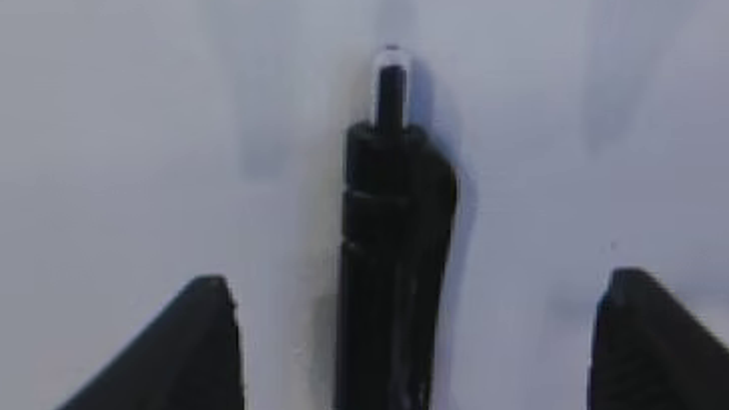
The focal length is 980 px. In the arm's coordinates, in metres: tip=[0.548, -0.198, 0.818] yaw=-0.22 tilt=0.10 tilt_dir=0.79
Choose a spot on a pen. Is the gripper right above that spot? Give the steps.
Pen: at (399, 183)
Where the gripper would land: (405, 245)
Error right in the picture ≈ -0.001 m
Error up in the picture ≈ 0.009 m
Picture right, in the arm's axes = (cos(yaw), sin(yaw)) = (cos(-0.22), sin(-0.22)) = (0.976, -0.218)
Picture up, in the arm's axes = (-sin(yaw), cos(yaw)) = (0.218, 0.976)
Move = error right × picture right + error up × picture up = -0.001 × (0.976, -0.218) + 0.009 × (0.218, 0.976) = (0.001, 0.009) m
New position = tip + move = (0.548, -0.198) + (0.001, 0.009) = (0.549, -0.189) m
Distance to move = √(0.001² + 0.009²) = 0.009 m
Lined up (within 0.02 m)? 0.009 < 0.02, so yes
